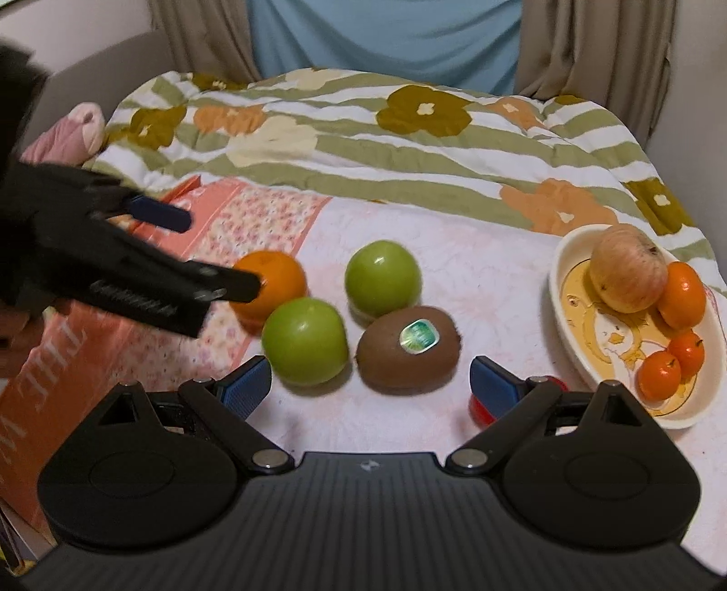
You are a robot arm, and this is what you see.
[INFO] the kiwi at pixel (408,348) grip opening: 2.4 inches.
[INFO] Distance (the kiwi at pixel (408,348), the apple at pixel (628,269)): 6.9 inches.
